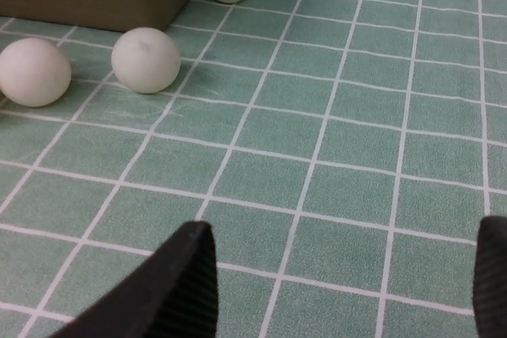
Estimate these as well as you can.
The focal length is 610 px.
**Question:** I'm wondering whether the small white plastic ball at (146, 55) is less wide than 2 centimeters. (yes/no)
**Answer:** No

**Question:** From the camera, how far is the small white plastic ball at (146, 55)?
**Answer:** Roughly 0.355 meters

